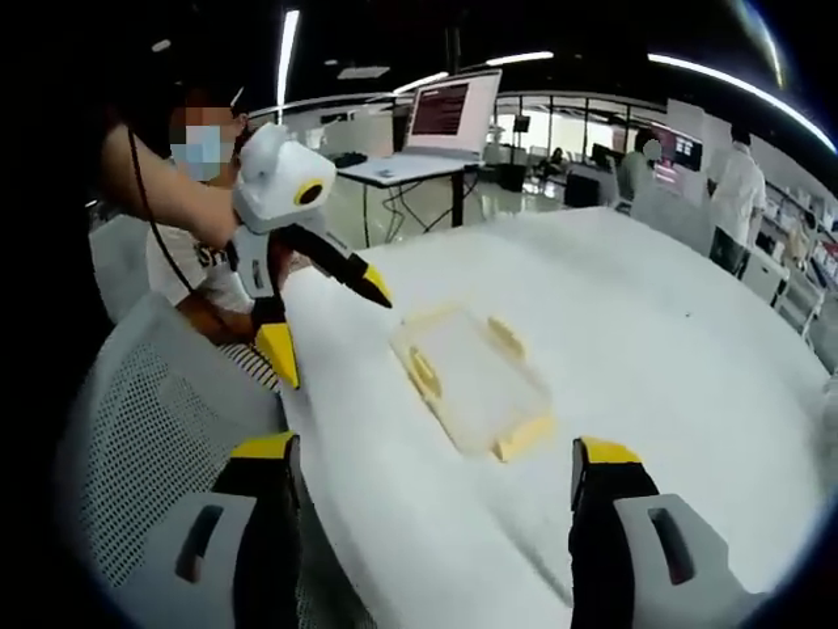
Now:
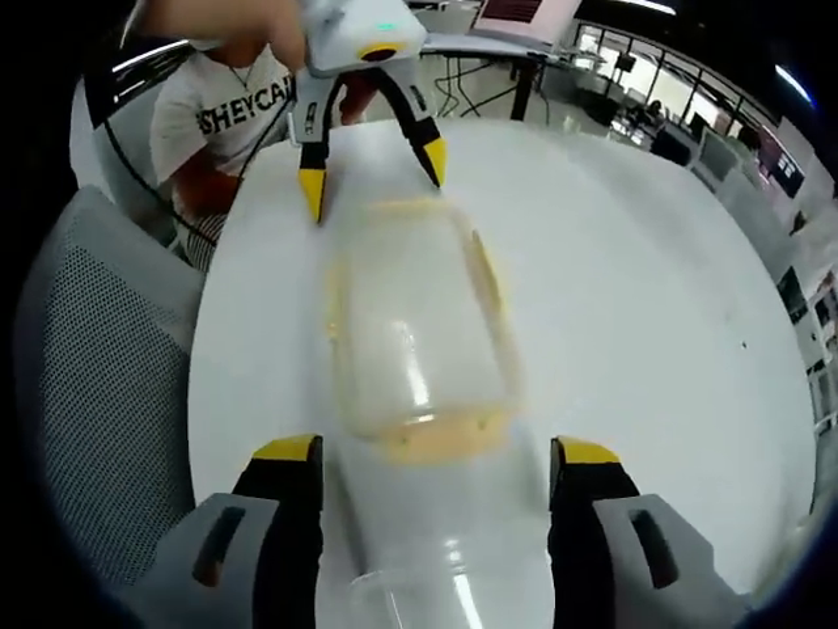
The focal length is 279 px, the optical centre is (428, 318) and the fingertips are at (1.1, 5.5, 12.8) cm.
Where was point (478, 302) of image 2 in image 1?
[502, 358]
